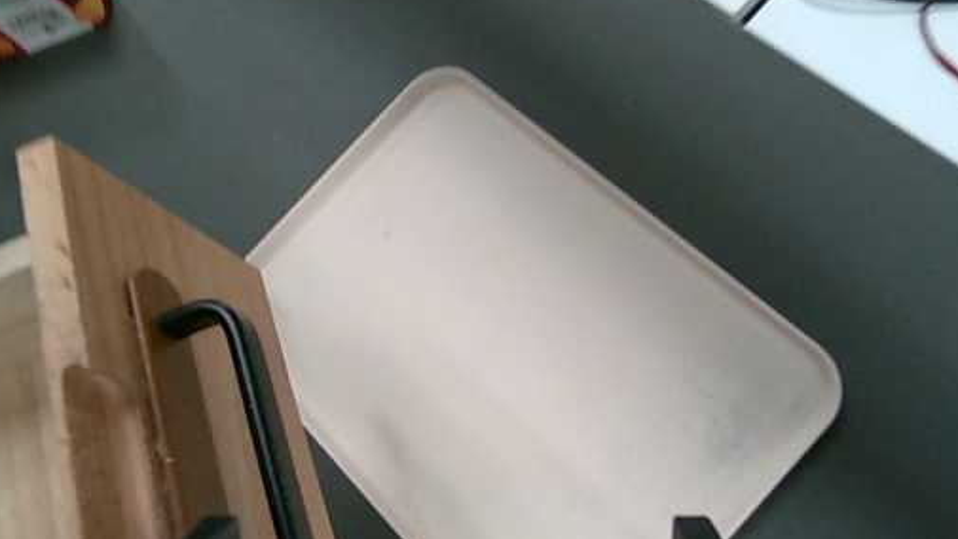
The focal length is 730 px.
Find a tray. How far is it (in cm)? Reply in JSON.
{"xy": [543, 372], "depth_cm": 48.4}
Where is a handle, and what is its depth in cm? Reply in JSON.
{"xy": [268, 450], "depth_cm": 20.3}
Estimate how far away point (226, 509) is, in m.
0.201
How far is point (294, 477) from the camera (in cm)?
20.4
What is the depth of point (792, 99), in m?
0.493
